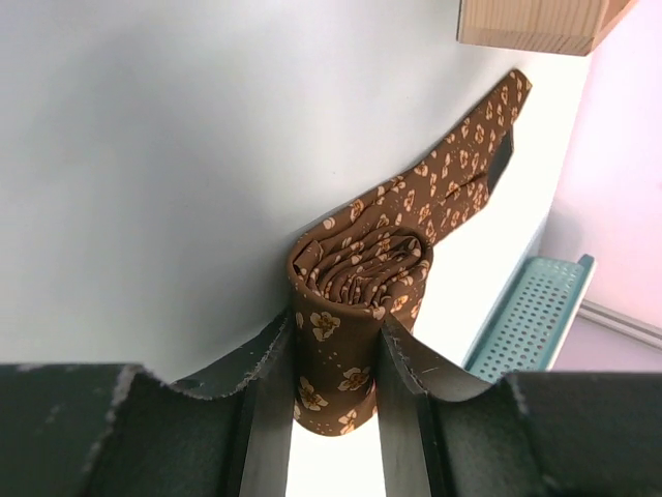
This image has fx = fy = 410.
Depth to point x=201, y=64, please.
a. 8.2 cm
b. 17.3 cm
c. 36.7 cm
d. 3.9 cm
a
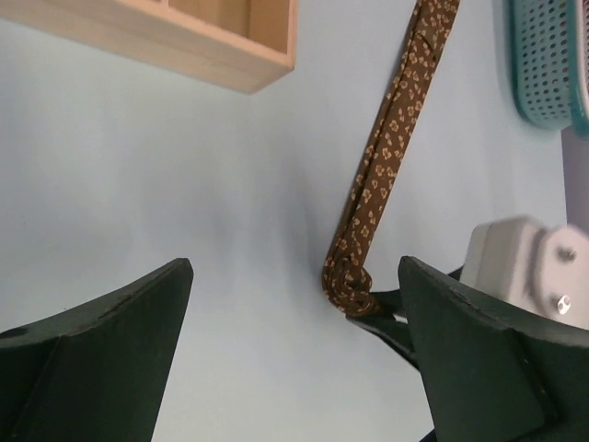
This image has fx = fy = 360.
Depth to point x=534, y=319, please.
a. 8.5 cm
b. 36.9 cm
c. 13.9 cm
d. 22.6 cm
a
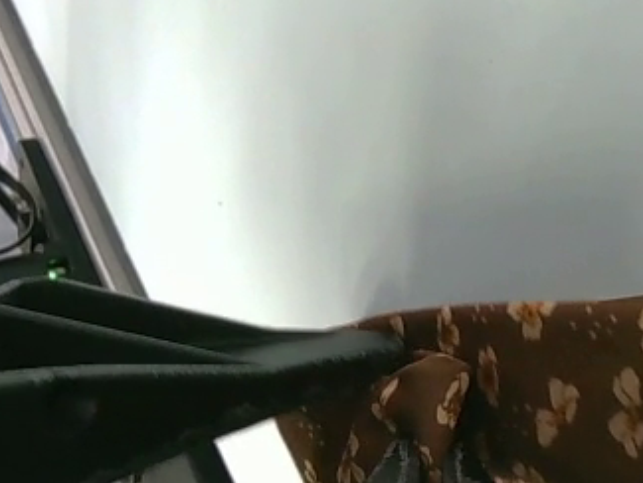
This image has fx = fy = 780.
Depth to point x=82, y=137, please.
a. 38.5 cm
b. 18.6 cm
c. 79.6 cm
a
